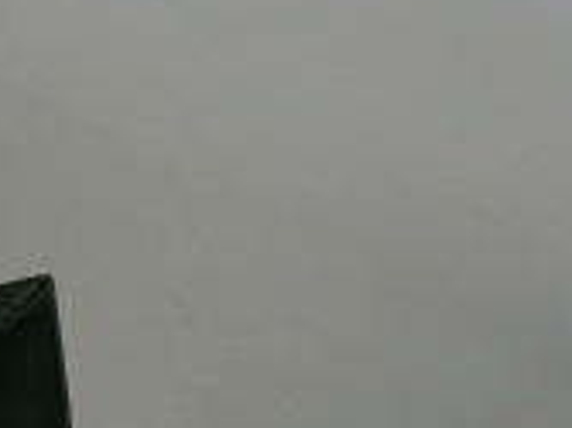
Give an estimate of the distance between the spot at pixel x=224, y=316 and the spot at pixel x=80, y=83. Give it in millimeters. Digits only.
133

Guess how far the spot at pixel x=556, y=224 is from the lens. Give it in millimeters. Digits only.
211

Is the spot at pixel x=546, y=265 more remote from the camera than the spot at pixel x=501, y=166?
no

